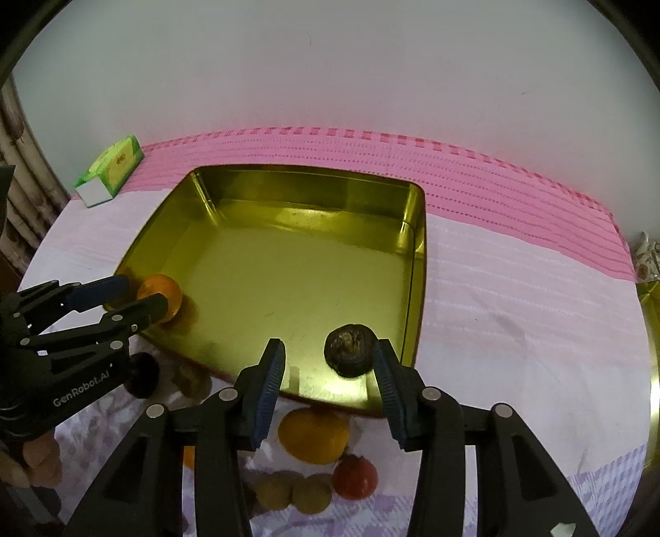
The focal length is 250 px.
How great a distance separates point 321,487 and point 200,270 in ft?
0.661

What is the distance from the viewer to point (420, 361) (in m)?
0.164

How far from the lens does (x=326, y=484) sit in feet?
0.380

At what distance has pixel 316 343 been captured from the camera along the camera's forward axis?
177mm

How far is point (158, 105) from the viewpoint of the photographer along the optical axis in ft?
1.061

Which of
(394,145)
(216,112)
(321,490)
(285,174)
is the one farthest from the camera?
(216,112)

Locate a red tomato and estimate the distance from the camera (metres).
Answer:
[355, 476], 0.110 metres

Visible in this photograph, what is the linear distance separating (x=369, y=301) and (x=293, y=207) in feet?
0.410

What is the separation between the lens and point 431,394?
0.074 meters

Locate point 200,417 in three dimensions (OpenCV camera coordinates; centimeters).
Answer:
(-4.2, 4.6, 6.9)

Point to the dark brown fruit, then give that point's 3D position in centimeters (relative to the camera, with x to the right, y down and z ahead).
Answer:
[350,350], at (1.4, 4.2, 15.0)

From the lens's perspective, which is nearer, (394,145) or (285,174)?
(285,174)

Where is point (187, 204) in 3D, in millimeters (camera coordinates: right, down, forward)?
(-151, -81, 237)

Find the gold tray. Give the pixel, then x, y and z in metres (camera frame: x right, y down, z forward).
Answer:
(305,185), at (-0.020, -0.088, 0.226)

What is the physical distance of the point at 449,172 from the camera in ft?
0.897

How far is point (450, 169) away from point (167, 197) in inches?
12.92

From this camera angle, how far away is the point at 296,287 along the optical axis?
202 millimetres

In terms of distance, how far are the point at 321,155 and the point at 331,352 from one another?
9.90 inches

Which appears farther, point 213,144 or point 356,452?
point 213,144

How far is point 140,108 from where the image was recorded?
324 millimetres
